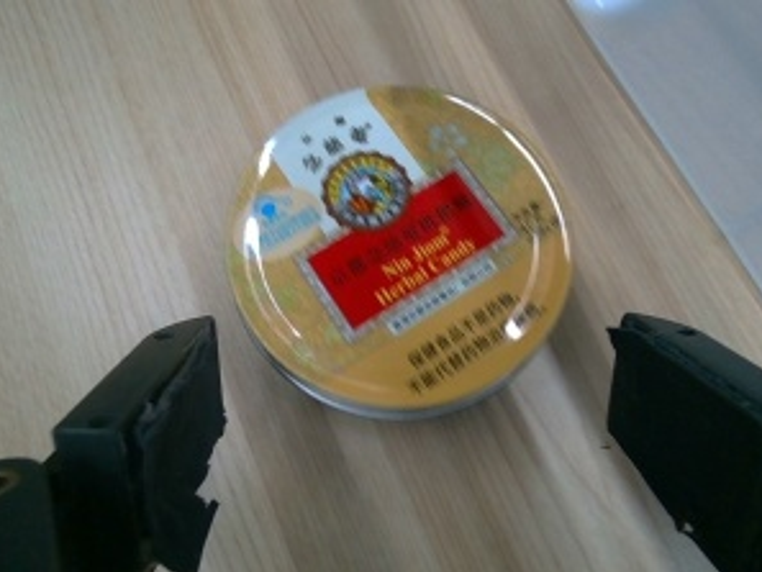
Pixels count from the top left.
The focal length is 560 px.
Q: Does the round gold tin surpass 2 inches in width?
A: Yes
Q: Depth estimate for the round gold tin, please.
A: 4.3 inches
